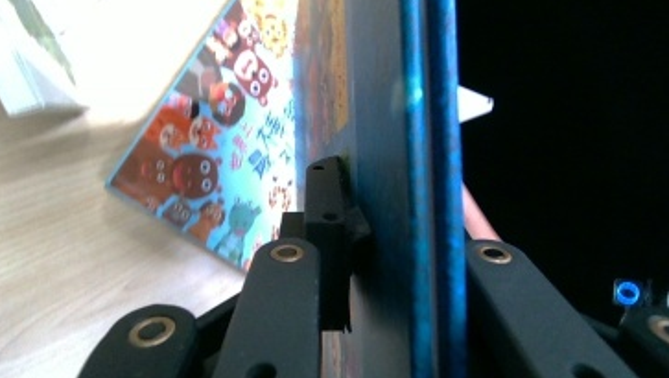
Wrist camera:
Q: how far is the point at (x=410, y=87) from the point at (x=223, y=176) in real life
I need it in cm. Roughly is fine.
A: The direct distance between the point at (x=223, y=176) and the point at (x=410, y=87) works out to 33 centimetres.
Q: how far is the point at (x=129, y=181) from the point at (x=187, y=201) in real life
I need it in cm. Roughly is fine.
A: The direct distance between the point at (x=187, y=201) and the point at (x=129, y=181) works out to 5 centimetres.
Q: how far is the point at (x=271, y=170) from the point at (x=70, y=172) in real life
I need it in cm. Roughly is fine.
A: The direct distance between the point at (x=70, y=172) and the point at (x=271, y=170) works out to 18 centimetres.
